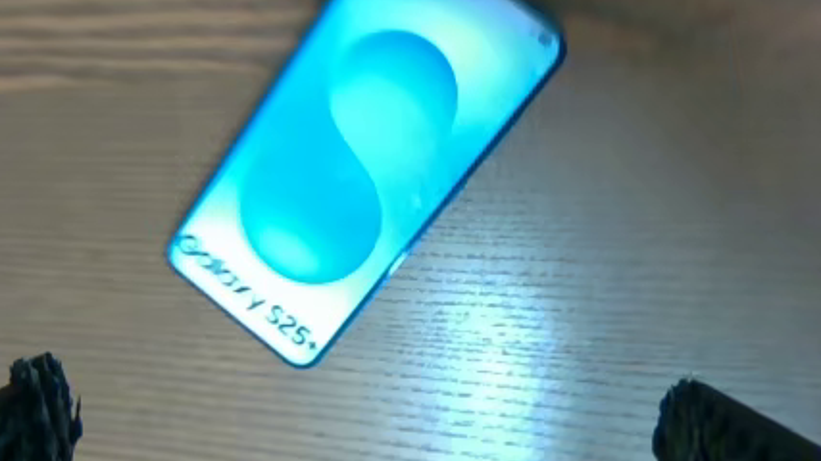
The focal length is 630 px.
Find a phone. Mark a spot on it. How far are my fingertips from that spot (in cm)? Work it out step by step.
Where the fingertips would meet: at (357, 415), depth ~ 9.5 cm
Phone: at (425, 58), depth ~ 21.4 cm
Forward = object depth - fingertip depth = 21.4 - 9.5 = 11.9 cm
Right of the fingertips ~ 2.2 cm
Down from the fingertips ~ -8.0 cm
Distance = sqrt(forward**2 + right**2 + down**2) = sqrt(11.9**2 + 2.2**2 + (-8.0)**2) = 14.5 cm
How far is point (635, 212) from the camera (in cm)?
21.6
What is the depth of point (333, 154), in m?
0.227
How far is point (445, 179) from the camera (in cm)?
22.0
